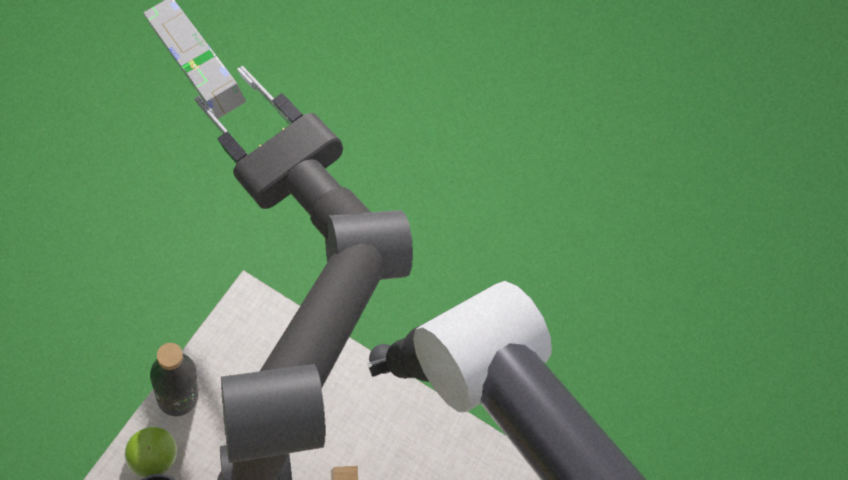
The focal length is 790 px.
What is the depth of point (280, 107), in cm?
95.5
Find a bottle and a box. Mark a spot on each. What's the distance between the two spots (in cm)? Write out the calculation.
Bottle: at (174, 380), depth ≈ 102.9 cm
Box: at (195, 58), depth ≈ 100.3 cm
Difference in the image plane ≈ 41.5 cm
Depth difference = 102.9 − 100.3 = 2.6 cm
Total distance = √(difference in the image plane² + depth difference²) = √(41.5² + 2.6²) = 41.6 cm
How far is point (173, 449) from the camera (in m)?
1.111
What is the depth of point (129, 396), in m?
2.026
